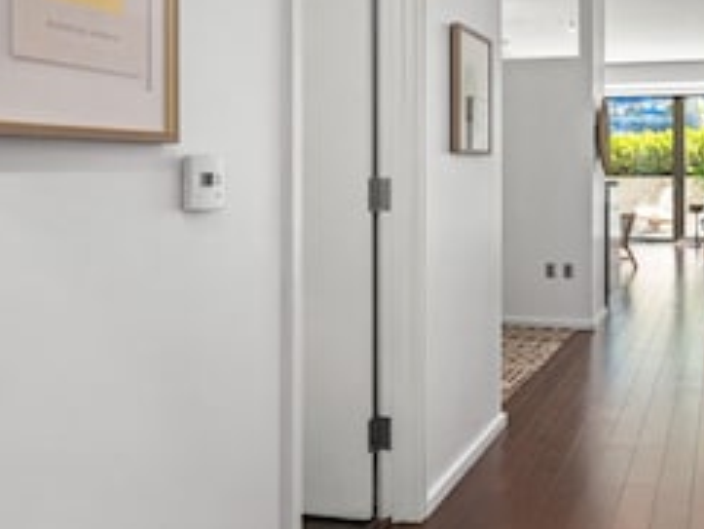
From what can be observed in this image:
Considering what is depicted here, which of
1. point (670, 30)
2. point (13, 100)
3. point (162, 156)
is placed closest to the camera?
point (13, 100)

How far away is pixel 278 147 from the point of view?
7.35 feet

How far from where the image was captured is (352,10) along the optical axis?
3.18m

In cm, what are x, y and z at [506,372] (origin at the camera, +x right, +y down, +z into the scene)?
(89, 60, 547)

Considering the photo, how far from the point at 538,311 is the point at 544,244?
50 cm

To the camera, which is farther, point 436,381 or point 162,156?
point 436,381

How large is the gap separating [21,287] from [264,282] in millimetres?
782

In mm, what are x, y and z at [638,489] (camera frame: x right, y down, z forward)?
(1047, 815, 3500)

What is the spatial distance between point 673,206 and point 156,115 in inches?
514

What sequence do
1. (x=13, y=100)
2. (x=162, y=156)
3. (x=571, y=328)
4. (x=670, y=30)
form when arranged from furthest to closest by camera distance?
(x=670, y=30)
(x=571, y=328)
(x=162, y=156)
(x=13, y=100)

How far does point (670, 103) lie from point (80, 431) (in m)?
13.1

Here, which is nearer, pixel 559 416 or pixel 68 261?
pixel 68 261

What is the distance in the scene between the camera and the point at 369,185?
10.6 ft

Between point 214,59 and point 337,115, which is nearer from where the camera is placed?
point 214,59

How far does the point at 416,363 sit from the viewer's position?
128 inches

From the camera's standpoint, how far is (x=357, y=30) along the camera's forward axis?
10.4 feet

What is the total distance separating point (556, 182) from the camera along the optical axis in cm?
704

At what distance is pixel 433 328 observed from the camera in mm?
3363

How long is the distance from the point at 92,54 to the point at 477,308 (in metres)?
2.61

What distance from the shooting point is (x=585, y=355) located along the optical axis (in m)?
5.97

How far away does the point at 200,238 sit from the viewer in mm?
1948

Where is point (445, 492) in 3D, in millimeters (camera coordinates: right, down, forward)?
(345, 806, 3516)

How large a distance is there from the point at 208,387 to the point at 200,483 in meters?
0.19
